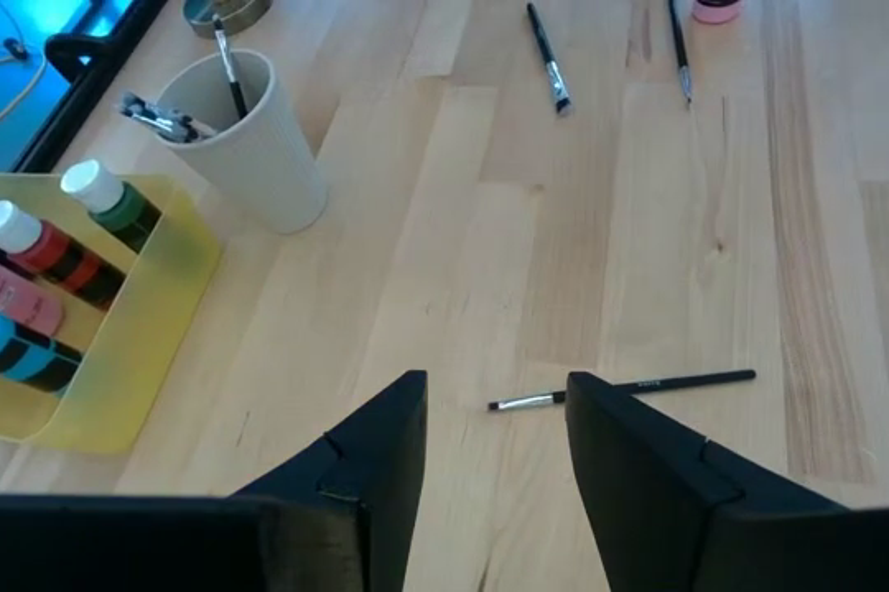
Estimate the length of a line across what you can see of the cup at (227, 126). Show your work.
Real span ≈ 12.0 cm
Edges: (196, 61), (276, 230)
Apparent span = √((276 - 196)² + (230 - 61)²) = 187 px
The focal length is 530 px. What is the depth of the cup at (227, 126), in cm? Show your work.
Distance from the camera = focal length · real span / apparent span = 530 · 12.0 / 187 = 34.0 cm
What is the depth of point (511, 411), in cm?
29.9
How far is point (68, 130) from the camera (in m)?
0.527
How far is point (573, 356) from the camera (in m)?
0.306
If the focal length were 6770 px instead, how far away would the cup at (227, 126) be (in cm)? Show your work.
Distance from the camera = focal length · real span / apparent span = 6770 · 12.0 / 187 = 434.4 cm
